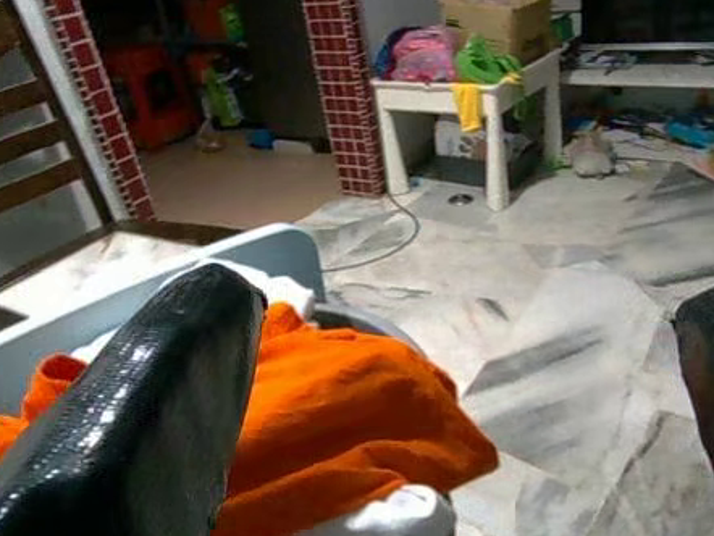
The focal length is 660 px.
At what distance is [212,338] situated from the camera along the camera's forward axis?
0.080 meters

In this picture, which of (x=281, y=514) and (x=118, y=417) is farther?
(x=281, y=514)

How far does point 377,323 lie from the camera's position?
606mm

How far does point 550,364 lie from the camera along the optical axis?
1.375 meters

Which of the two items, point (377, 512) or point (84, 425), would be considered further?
point (377, 512)

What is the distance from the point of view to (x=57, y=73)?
138.9cm

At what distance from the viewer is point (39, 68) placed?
4.329ft

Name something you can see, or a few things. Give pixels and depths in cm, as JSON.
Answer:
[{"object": "orange cloth", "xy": [338, 412], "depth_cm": 40.4}]

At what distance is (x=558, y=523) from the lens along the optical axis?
1033 millimetres

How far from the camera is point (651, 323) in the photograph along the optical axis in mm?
1421

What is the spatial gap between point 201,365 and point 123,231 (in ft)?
4.429

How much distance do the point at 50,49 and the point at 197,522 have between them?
1506 mm

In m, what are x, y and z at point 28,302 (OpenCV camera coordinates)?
(-0.553, 0.061, 1.148)

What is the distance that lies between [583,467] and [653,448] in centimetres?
13.5

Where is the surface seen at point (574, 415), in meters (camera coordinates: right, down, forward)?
(0.428, 0.293, 1.232)

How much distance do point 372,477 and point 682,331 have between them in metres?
0.311

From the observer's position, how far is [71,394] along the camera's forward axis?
66mm

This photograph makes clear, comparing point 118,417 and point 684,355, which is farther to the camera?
point 684,355
